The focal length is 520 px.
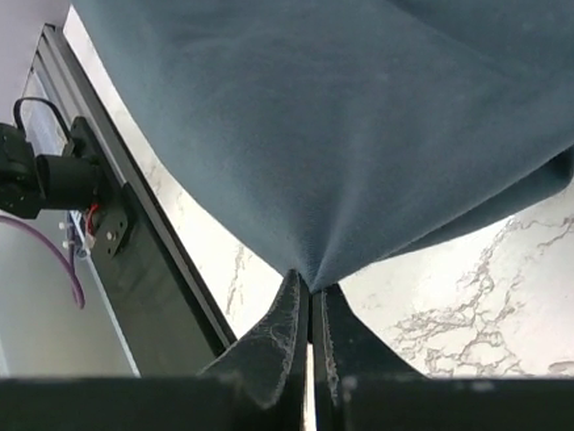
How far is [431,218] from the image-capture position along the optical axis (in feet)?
0.51

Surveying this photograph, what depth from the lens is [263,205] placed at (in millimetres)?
156

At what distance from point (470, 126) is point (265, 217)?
0.277 ft

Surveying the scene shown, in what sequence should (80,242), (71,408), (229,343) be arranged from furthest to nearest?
(80,242), (229,343), (71,408)

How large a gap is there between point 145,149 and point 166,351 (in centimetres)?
21.2

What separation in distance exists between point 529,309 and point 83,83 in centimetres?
60.8

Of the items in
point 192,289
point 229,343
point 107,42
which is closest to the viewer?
point 107,42

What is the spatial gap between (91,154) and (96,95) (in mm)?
81

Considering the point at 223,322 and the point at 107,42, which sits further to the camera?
the point at 223,322

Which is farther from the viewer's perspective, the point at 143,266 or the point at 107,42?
the point at 143,266

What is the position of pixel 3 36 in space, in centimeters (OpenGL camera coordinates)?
(-41.2, 26.1, -76.5)

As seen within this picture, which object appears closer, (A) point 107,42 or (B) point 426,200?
(B) point 426,200

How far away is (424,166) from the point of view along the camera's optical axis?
0.545ft

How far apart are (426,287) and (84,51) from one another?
568 millimetres

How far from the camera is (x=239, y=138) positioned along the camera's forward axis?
172 millimetres

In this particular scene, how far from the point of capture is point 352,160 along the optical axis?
0.16 meters

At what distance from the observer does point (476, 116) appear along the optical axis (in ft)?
0.61

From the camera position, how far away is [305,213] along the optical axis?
15.0 cm

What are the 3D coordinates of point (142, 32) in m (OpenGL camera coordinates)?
(-0.060, 0.076, -0.216)

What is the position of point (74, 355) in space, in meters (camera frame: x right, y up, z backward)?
(-0.267, -0.176, -0.661)

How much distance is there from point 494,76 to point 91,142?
53.2cm

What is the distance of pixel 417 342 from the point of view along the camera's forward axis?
0.31m

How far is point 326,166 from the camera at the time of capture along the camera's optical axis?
0.16 m
